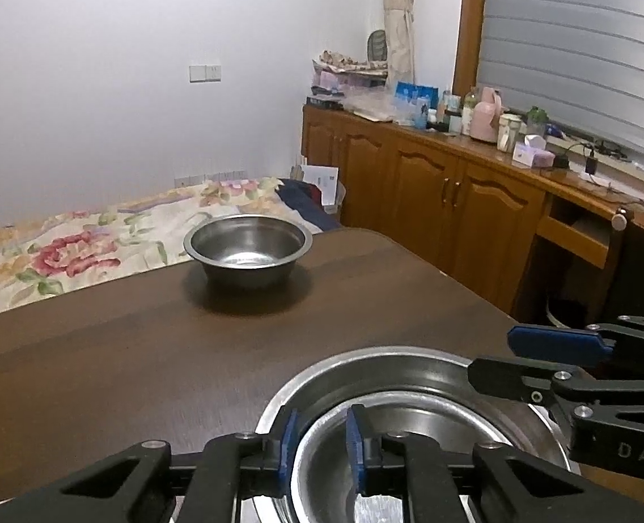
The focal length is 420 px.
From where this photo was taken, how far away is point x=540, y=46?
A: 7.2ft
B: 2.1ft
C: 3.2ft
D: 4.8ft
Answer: D
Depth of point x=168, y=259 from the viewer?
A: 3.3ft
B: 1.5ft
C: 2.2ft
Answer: A
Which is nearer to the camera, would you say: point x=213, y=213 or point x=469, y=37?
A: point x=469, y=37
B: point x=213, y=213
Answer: B
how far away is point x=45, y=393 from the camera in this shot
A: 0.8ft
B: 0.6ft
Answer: A
